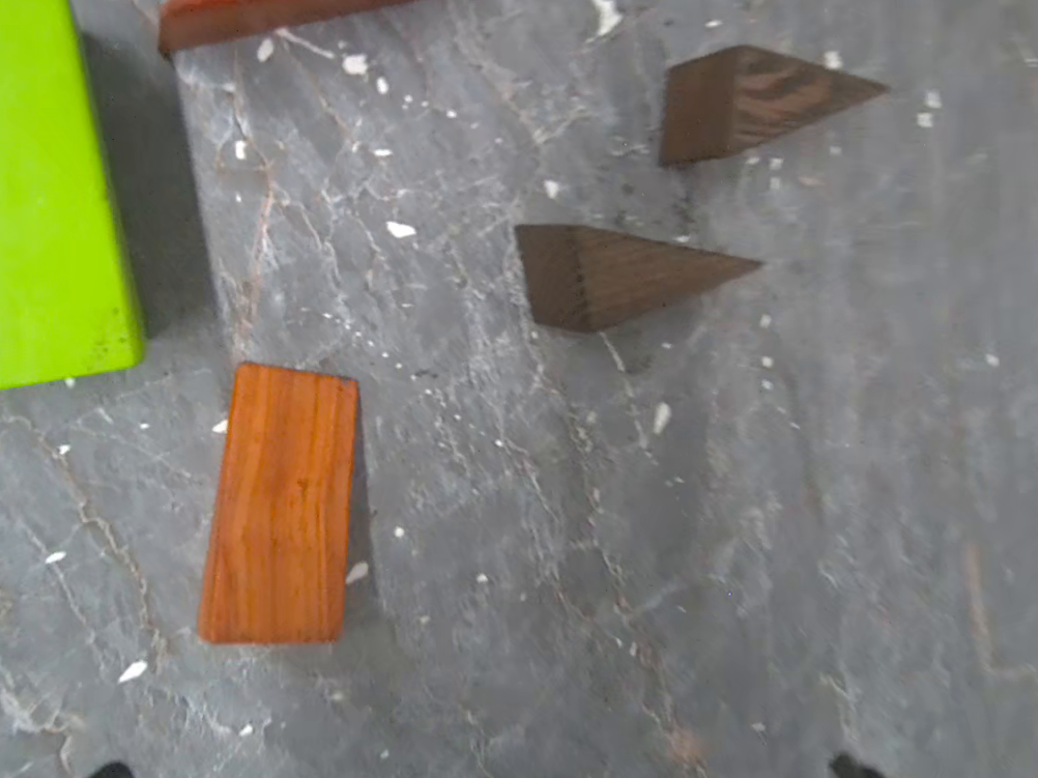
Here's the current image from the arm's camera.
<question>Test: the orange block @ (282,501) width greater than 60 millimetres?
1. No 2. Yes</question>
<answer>1.</answer>
